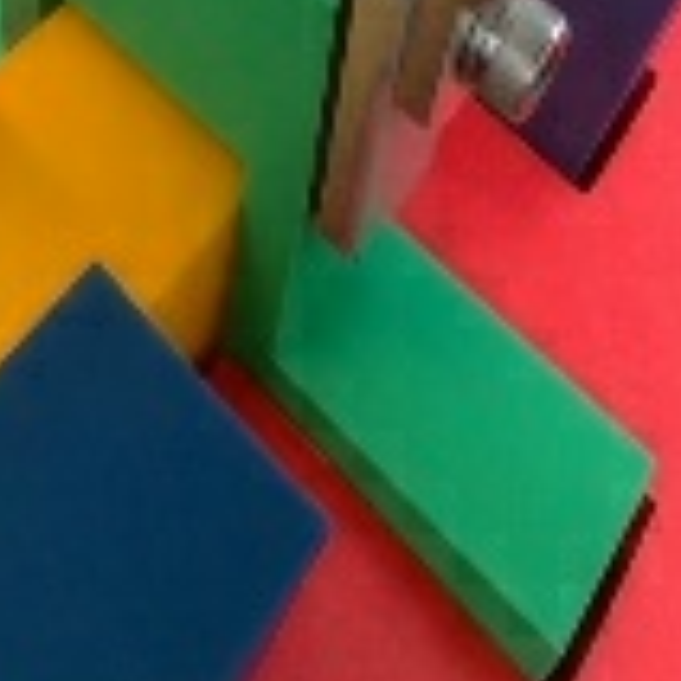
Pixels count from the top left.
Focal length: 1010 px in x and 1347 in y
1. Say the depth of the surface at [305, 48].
~11.6 cm
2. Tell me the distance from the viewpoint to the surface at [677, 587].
~16.9 cm
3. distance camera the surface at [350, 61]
~11.4 cm
